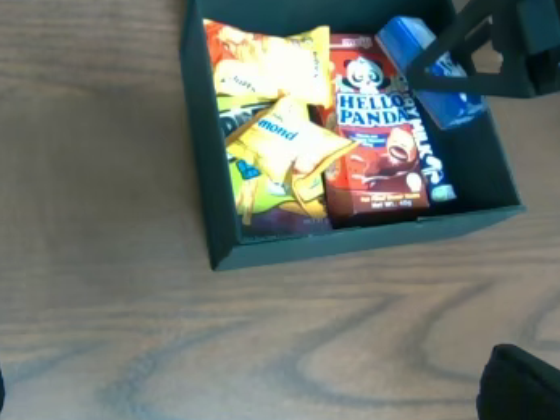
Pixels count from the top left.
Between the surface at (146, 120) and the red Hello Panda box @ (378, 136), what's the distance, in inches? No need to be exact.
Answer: 7in
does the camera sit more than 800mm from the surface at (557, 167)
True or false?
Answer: false
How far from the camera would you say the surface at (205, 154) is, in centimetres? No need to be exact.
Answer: 36cm
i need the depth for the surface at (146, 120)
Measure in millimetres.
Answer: 389mm
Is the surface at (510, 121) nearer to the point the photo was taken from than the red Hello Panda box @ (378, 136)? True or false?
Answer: false
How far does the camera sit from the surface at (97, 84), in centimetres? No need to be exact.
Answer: 39cm
